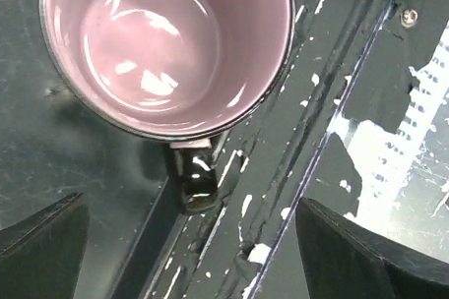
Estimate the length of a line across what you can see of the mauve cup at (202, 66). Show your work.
Real span ~ 7.8 cm
Edges: (58, 66), (282, 66)
Span in pixels = 282 - 58 = 224 px
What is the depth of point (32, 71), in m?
0.200
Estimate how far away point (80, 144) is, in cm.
21.0
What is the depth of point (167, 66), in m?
0.200
